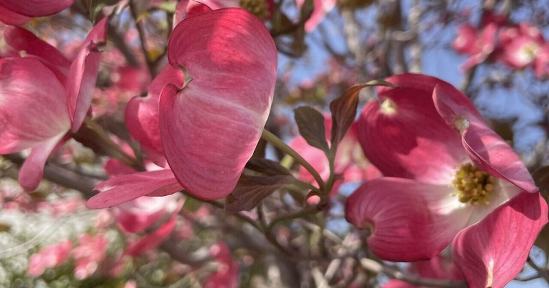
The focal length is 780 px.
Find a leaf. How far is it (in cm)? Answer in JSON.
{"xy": [254, 191], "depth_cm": 19.0}
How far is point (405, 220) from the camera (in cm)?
20.1
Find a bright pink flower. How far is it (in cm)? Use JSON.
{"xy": [205, 108], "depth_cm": 16.6}
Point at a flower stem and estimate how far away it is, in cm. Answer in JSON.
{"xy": [293, 155], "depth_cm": 19.0}
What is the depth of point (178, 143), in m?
0.160
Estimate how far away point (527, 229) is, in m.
0.180
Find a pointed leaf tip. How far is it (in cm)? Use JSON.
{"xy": [311, 126], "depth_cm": 21.6}
